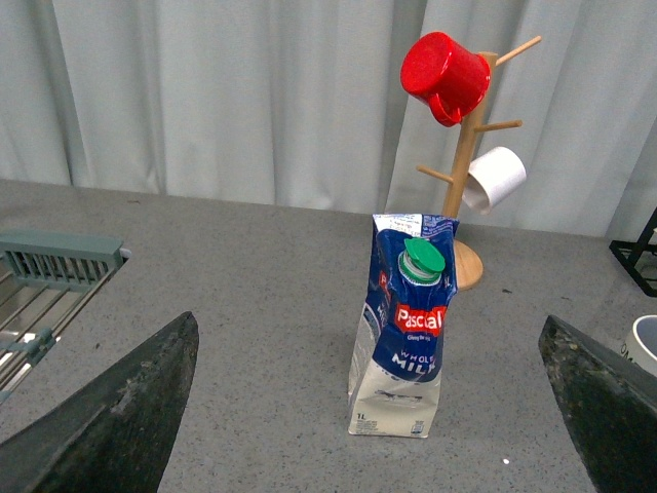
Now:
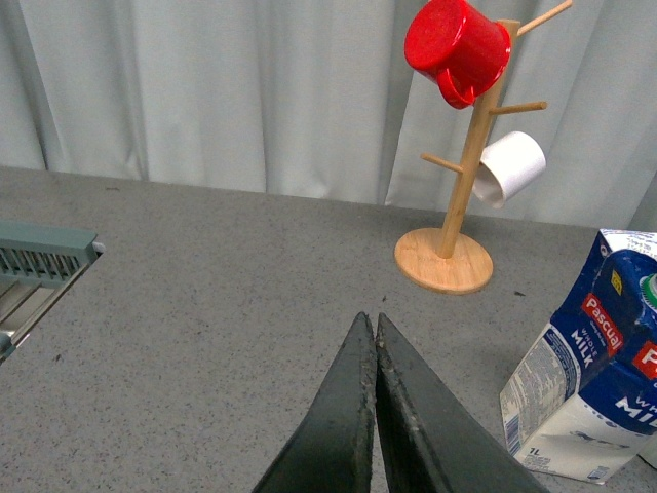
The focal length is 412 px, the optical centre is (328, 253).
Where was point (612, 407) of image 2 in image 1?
hidden
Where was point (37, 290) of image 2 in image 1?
[66, 293]
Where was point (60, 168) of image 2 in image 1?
[84, 184]
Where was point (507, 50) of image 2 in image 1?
[487, 78]
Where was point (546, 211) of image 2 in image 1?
[531, 219]
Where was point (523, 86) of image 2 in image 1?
[505, 107]
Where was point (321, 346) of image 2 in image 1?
[330, 336]
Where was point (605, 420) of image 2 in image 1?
hidden
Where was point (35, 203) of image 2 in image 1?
[64, 215]
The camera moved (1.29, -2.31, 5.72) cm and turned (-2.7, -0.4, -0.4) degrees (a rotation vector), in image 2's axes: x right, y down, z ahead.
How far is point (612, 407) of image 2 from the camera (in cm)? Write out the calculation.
Same point in image 1: hidden, so can't triangulate
Depth: about 25.2 cm
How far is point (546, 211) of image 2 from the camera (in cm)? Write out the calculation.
Same point in image 1: (531, 219)
Lens distortion: small
With the camera's turn undone = (531, 219) rotated by (2.7, 0.4, 0.4) degrees = (536, 201)
Parallax in x = 536 - 546 = -10 px
Pixels from centre = 536 - 328 = 208 px
Depth = (focal length * move right - pixels from centre * move ahead) / parallax = (412 * 1.29 - 208 * 5.72) / (-10) = (531.48 - 1189.76) / (-10) = -658.28 / (-10) = 65.8 cm
